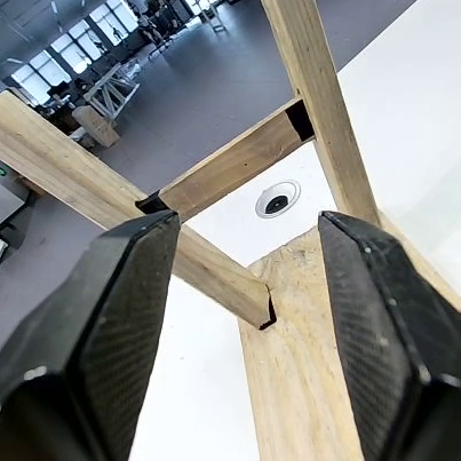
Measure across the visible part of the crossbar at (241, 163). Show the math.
Actual span ≈ 2.1 cm
Opposite edges: (229, 144), (251, 178)
Span in pixels = √((251 − 229)² + (178 − 144)²) = 40 px
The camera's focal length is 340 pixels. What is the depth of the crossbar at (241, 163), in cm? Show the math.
Depth = focal length × actual span / span in pixels = 340 × 2.1 / 40 = 17.9 cm
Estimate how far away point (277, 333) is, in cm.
23.3
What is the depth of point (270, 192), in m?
0.367
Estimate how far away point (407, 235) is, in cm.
24.0
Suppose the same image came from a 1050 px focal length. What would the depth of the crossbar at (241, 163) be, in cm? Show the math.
Depth = focal length × actual span / span in pixels = 1050 × 2.1 / 40 = 55.1 cm
